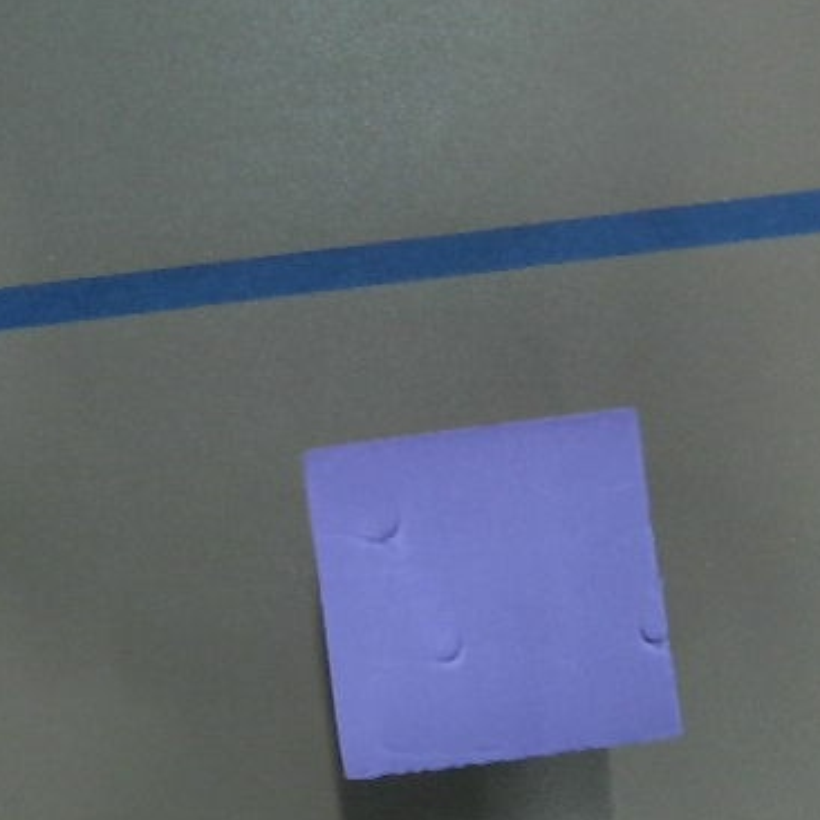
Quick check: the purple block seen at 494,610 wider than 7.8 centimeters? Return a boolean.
false
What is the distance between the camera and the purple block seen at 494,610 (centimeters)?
That's 19 centimeters.
